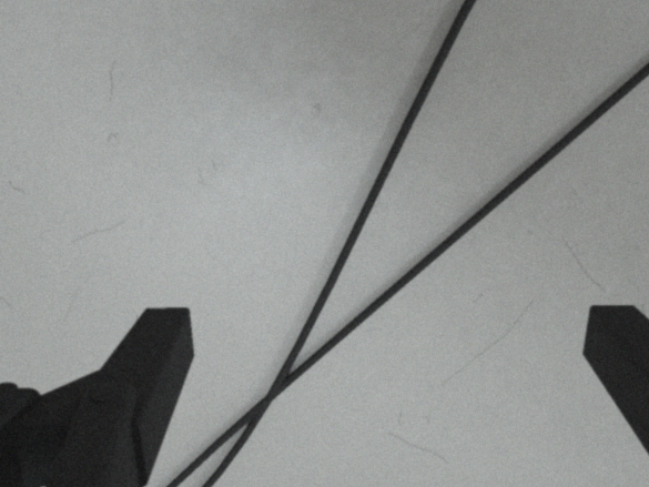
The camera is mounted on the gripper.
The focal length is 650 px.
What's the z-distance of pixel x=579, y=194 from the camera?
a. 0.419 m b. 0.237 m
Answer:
b
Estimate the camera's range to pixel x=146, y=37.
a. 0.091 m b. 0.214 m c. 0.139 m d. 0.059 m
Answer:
b
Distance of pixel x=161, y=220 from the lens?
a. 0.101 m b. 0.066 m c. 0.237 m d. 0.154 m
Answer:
c
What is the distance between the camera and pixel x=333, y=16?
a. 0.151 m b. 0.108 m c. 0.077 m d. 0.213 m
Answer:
d
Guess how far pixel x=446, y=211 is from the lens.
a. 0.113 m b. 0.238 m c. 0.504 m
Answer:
b
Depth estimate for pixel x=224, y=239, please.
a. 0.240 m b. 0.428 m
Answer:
a
